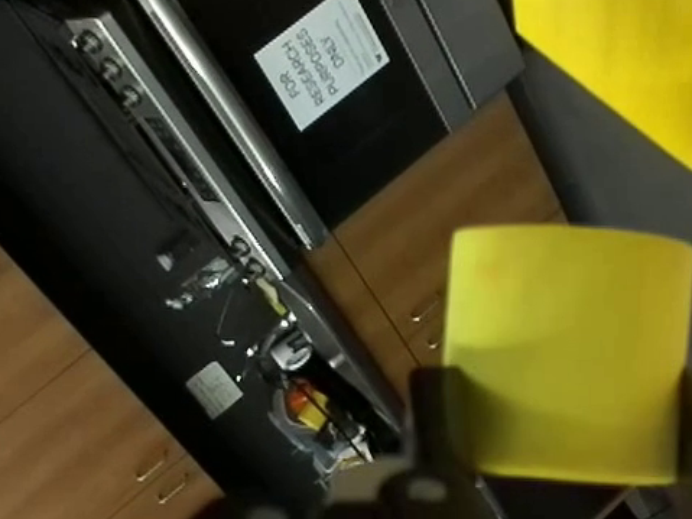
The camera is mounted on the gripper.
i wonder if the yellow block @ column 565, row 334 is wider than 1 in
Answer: Yep.
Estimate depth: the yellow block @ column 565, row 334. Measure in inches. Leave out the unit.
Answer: 6.1
